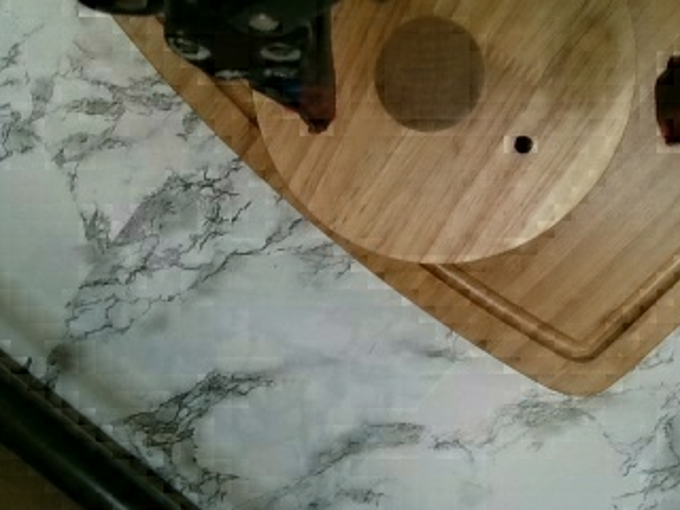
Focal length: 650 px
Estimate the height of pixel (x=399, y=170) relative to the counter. approximately 4.6 centimeters
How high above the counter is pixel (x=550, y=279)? approximately 1.9 centimeters
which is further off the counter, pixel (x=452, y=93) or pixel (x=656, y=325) pixel (x=452, y=93)
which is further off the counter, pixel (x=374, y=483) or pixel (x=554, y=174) pixel (x=554, y=174)
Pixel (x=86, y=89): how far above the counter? approximately 0.0 centimeters
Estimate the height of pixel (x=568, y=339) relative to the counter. approximately 1.9 centimeters
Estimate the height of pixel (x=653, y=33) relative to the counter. approximately 1.9 centimeters
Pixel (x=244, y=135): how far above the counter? approximately 1.7 centimeters
